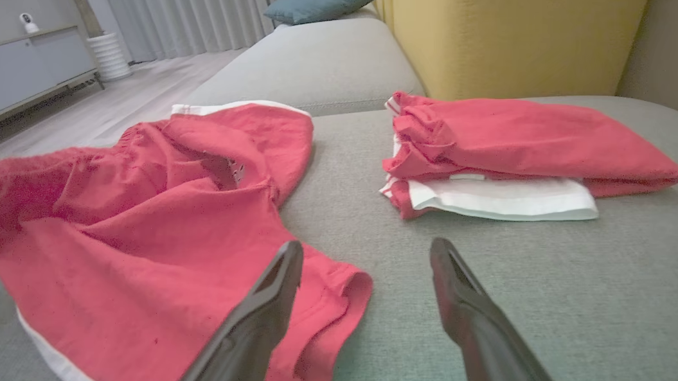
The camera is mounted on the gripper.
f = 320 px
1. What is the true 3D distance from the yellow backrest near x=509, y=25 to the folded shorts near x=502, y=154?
37.7 centimeters
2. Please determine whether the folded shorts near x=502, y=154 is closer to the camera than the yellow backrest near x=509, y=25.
yes
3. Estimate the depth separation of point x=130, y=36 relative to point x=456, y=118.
339.8 centimeters
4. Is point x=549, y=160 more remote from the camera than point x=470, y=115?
no
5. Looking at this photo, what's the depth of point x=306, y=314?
16.7 centimeters
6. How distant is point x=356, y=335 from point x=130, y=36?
451.1 centimeters
